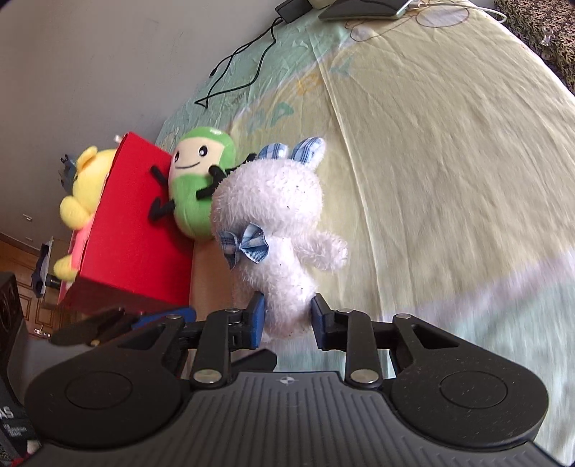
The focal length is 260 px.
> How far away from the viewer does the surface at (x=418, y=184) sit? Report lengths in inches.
6.4 in.
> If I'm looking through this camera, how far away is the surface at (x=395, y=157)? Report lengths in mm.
182 mm.
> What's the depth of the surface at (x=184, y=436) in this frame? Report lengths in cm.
3.7 cm.
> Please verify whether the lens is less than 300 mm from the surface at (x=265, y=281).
Yep.
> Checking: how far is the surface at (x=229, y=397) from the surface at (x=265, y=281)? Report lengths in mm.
86 mm.
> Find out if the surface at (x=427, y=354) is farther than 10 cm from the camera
Nope.
